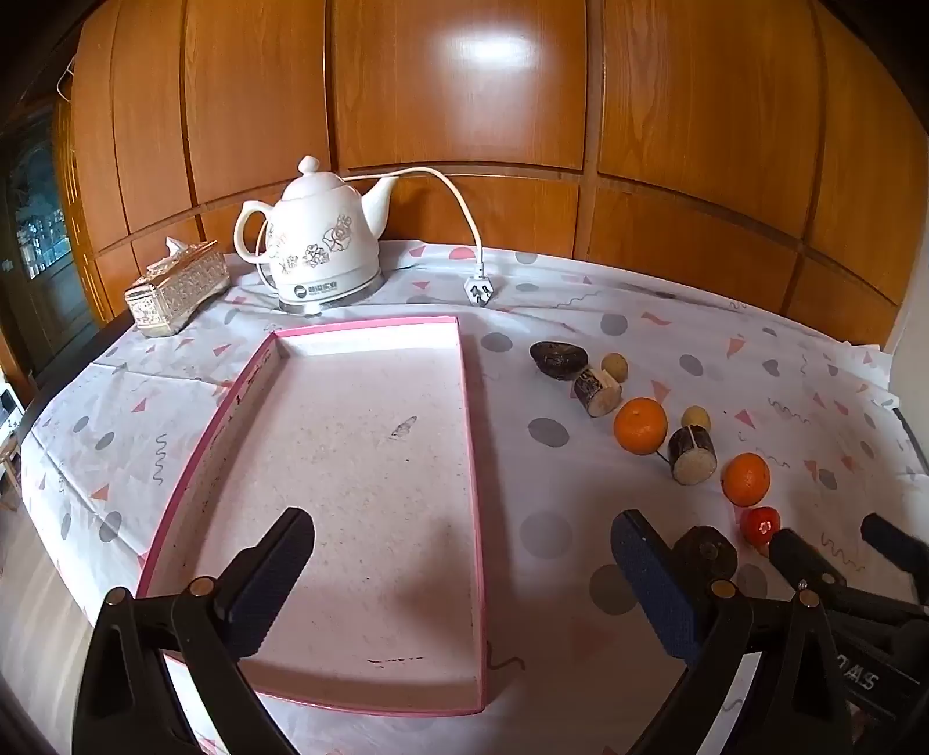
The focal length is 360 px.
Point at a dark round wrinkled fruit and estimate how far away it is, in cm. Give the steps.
Position in the image: (559, 360)
Edge pixels: (532, 357), (586, 365)
Span in the image = √((586 - 532)² + (365 - 357)²) = 55 px
Real span ≈ 4.6 cm
Depth = focal length × real span / span in the image = 360 × 4.6 / 55 = 30.1 cm
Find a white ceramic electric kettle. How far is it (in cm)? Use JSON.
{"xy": [324, 229], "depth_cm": 35.2}
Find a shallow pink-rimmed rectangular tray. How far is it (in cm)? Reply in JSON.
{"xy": [343, 423], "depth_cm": 25.5}
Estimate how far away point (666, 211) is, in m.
0.39
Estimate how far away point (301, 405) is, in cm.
27.1
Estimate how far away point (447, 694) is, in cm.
12.1
